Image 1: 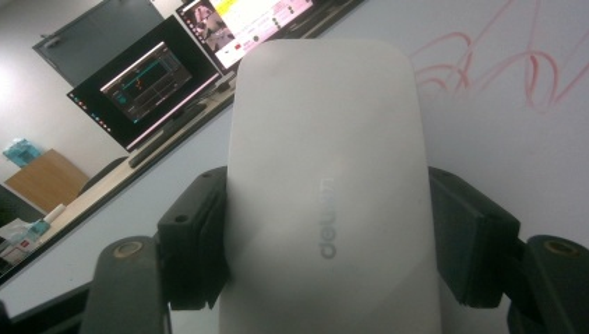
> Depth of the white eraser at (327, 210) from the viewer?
about 8.8 centimeters
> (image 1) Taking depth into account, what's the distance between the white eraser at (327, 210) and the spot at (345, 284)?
about 2.1 centimeters
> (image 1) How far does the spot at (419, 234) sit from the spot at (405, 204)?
about 0.9 centimeters
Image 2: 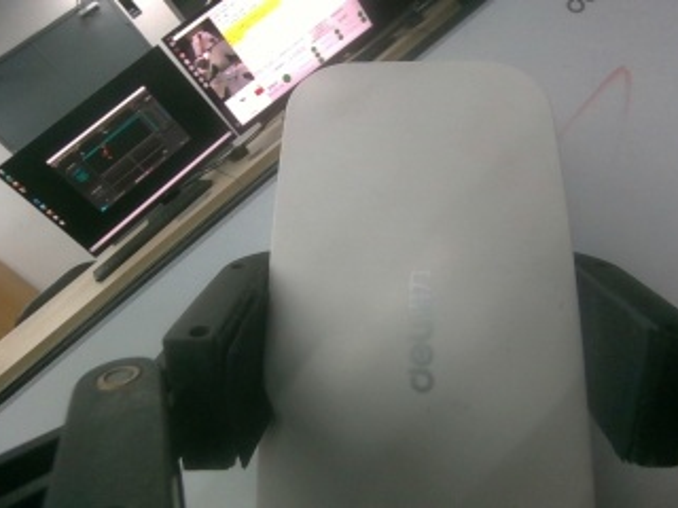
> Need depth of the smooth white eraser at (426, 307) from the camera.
about 8.8 centimeters
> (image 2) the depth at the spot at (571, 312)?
about 8.5 centimeters
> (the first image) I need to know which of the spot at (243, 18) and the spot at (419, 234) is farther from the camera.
the spot at (243, 18)
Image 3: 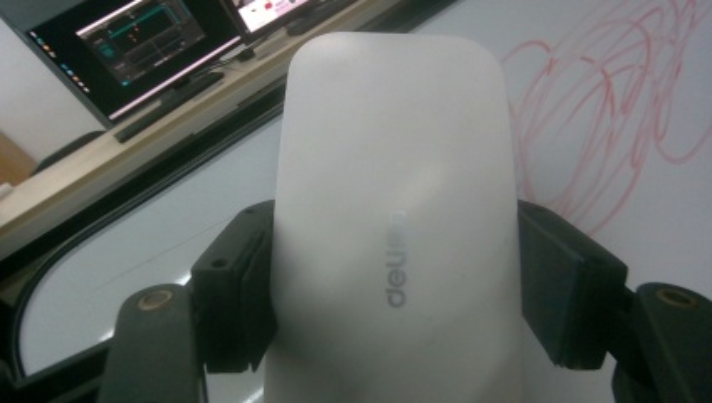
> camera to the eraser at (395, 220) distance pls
about 8.9 centimeters
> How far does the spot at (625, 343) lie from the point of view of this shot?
about 6.5 centimeters
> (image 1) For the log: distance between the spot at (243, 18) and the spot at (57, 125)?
about 333.3 centimeters
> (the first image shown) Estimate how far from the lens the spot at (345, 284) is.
about 8.4 centimeters
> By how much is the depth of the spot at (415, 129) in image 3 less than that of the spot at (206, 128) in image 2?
152.6 centimeters
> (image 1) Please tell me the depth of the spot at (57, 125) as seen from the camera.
about 362.8 centimeters
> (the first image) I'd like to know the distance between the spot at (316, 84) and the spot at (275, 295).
about 6.6 centimeters
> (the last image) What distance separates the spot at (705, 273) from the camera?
about 13.8 centimeters
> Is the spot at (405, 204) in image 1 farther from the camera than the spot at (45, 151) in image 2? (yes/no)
no
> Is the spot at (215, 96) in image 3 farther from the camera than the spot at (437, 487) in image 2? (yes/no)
yes
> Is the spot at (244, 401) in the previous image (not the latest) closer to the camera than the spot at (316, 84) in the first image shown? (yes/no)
yes
